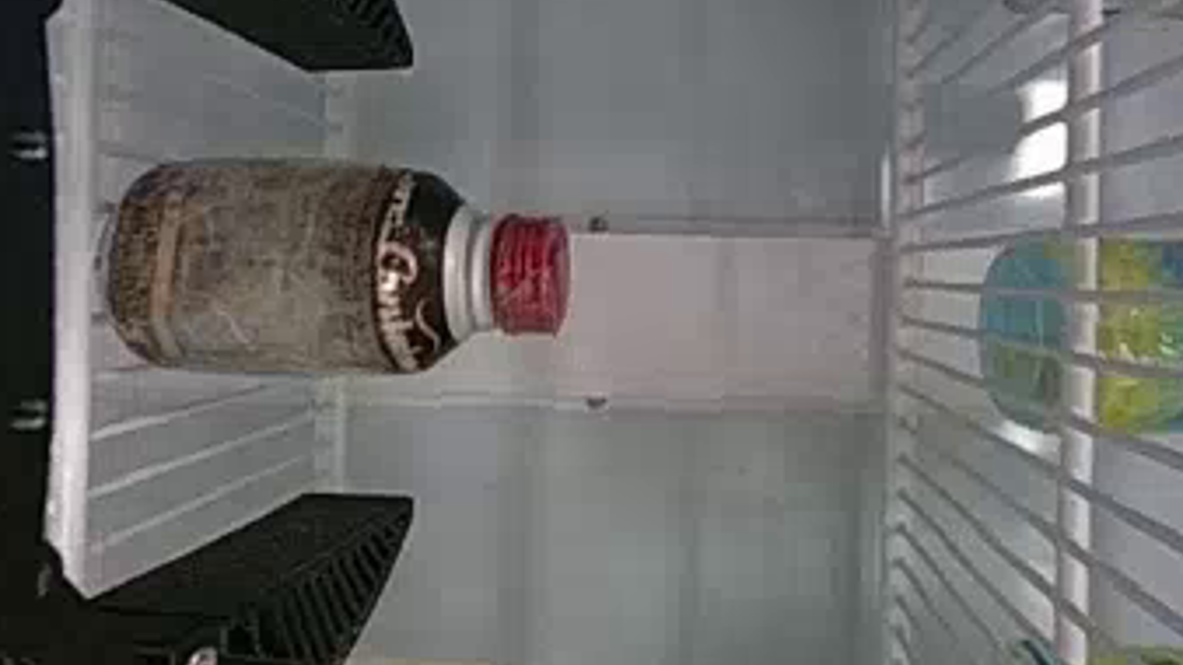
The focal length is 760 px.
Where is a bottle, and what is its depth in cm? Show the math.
Pixel: (295, 267)
Opposite edges: (103, 267), (568, 267)
Size in pixels = 568 - 103 = 465 px
True size ≈ 13.2 cm
Depth = focal length × true size / size in pixels = 760 × 13.2 / 465 = 21.6 cm
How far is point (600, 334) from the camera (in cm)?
38.6
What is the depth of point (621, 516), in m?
0.396
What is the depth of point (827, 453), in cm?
39.6
